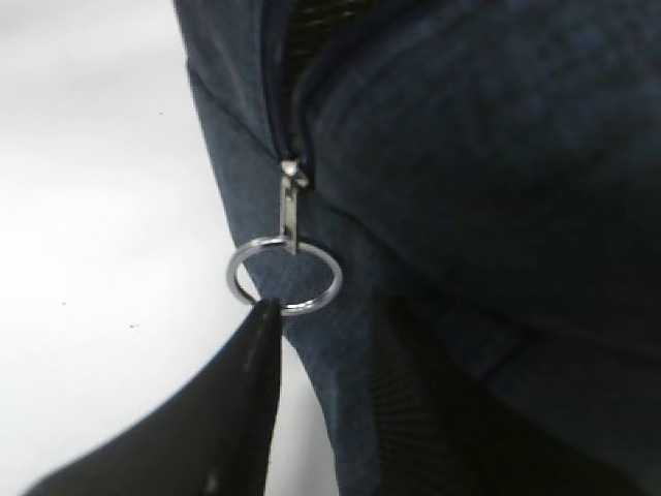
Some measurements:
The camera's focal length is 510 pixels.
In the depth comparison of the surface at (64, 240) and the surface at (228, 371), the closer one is the surface at (228, 371).
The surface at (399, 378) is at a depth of 93 mm.
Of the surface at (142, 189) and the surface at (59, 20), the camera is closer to the surface at (142, 189).
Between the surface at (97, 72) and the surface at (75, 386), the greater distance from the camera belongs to the surface at (97, 72).
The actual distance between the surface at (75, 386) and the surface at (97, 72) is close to 215 mm.
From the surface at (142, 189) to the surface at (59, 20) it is 197 mm.
